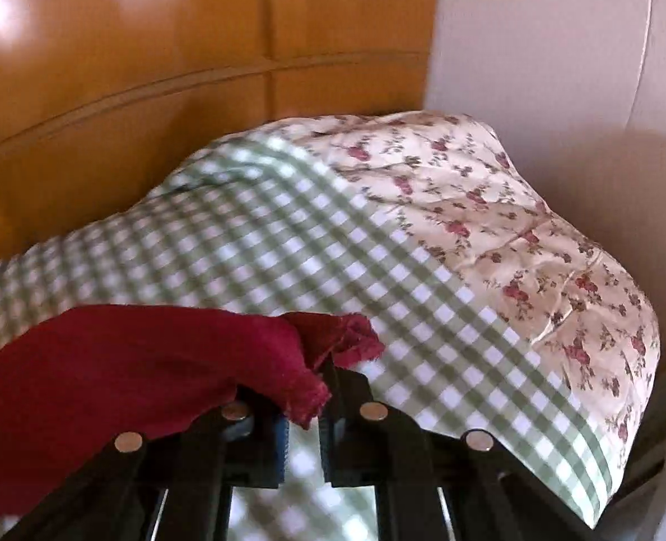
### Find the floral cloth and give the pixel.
<494, 221>

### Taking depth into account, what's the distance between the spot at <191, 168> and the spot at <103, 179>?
About 5 inches

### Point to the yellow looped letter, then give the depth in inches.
This image doesn't seem to have a yellow looped letter in it.

